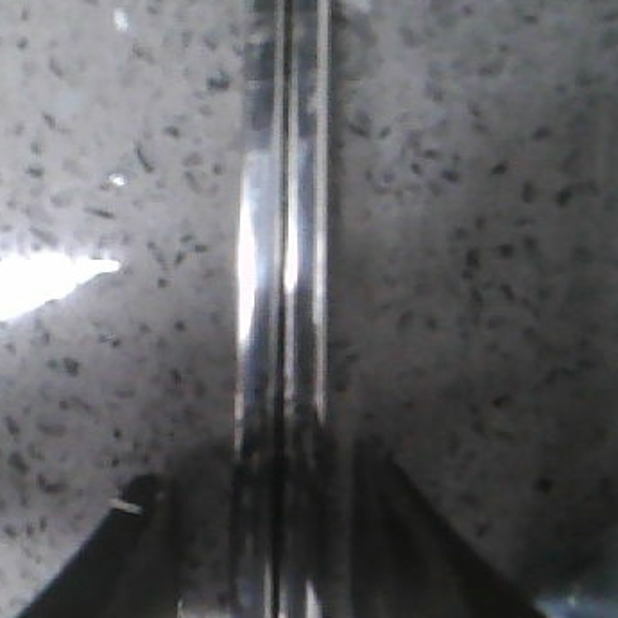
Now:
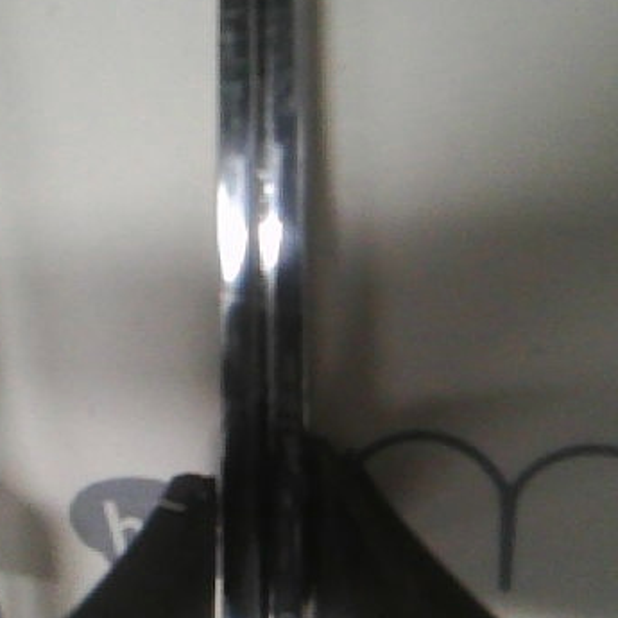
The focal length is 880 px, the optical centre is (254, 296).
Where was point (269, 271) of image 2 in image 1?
moved
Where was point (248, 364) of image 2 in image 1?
moved
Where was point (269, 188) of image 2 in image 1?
moved
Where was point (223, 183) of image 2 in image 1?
moved
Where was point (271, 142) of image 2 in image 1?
moved
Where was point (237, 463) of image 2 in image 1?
moved
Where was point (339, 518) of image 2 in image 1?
on the gripper
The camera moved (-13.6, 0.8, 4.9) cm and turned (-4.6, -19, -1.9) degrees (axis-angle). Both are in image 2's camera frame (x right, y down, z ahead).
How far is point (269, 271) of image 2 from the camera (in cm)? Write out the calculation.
Match in image 1: it moved, so can't triangulate
Estimated depth ≈ 11.3 cm
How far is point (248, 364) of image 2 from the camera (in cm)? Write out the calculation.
Match in image 1: it moved, so can't triangulate
Estimated depth ≈ 11.6 cm
